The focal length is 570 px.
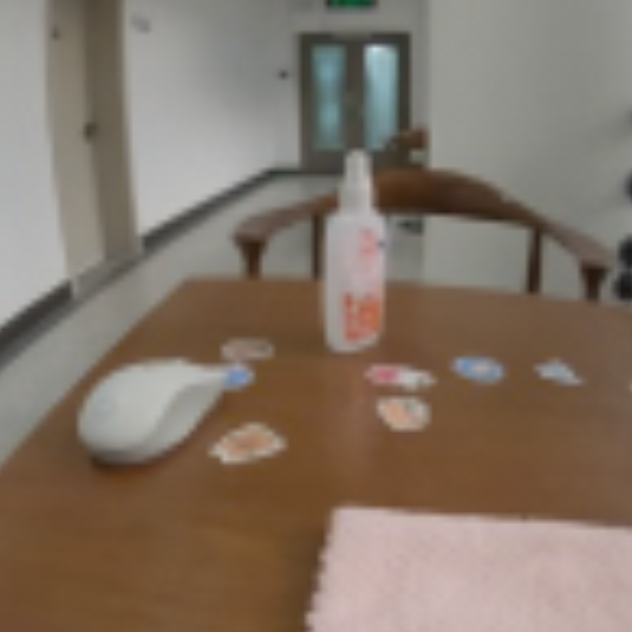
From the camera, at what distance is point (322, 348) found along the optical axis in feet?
1.517

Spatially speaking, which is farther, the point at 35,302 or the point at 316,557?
the point at 35,302

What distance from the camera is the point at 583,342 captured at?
480mm

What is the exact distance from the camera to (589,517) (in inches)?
10.25

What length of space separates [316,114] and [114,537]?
23.689 ft

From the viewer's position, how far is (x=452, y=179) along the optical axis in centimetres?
110.2

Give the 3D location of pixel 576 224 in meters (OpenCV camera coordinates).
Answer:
(0.683, -0.276, 1.408)

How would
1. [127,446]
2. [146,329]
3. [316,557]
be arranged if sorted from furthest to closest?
[146,329] → [127,446] → [316,557]

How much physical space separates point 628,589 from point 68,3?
12.923 ft

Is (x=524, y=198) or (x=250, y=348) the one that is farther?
(x=524, y=198)

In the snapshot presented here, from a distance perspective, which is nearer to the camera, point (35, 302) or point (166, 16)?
point (35, 302)

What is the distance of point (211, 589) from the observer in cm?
22.4

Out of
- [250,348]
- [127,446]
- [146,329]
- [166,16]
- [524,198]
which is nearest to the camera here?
[127,446]

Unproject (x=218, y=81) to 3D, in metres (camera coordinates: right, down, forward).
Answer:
(-0.909, -2.290, 5.072)

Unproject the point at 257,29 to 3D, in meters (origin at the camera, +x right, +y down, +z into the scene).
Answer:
(-0.678, -3.448, 6.079)

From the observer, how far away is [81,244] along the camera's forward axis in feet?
11.198

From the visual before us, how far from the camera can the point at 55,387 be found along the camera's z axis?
6.568 ft

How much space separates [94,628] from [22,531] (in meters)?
0.087

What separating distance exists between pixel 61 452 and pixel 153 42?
419.5 centimetres

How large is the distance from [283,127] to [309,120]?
13.22 inches

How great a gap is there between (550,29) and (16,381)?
7.296ft

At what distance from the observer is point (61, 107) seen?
10.216 ft

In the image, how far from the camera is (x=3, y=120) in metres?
2.312
